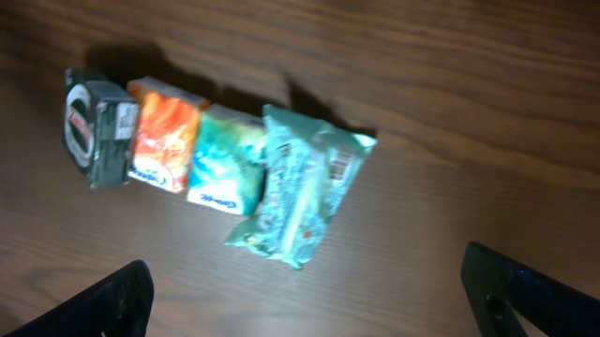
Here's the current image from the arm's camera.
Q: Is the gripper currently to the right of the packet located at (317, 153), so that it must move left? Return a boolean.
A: False
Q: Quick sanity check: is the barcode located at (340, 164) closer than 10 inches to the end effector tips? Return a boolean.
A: True
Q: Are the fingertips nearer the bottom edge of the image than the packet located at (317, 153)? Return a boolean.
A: True
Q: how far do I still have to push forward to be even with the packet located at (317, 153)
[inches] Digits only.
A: 4.6
